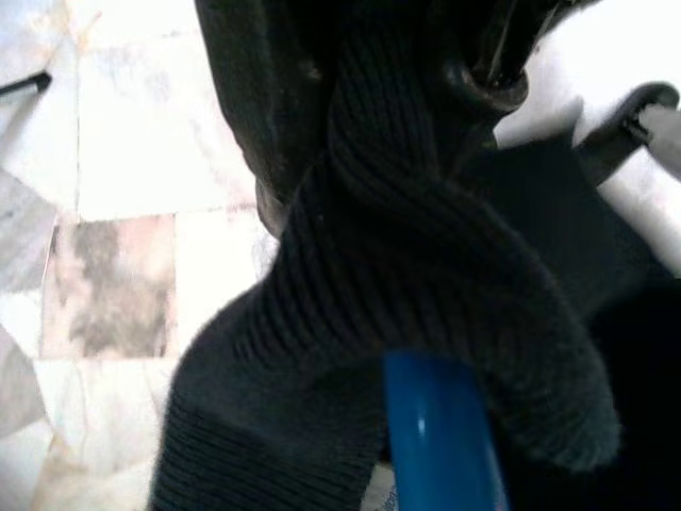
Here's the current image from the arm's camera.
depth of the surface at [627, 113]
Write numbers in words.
Twenty-four inches.

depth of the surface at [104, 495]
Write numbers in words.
Forty-one inches.

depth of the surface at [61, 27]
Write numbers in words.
Thirty-two inches.

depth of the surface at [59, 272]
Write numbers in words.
Thirty-six inches.

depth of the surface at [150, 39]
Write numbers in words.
Thirty-one inches.

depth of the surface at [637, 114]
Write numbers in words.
Twenty-three inches.

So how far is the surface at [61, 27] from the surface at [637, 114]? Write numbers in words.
Thirty-nine inches.

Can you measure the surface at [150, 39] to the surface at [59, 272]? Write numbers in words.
Twenty-one inches.

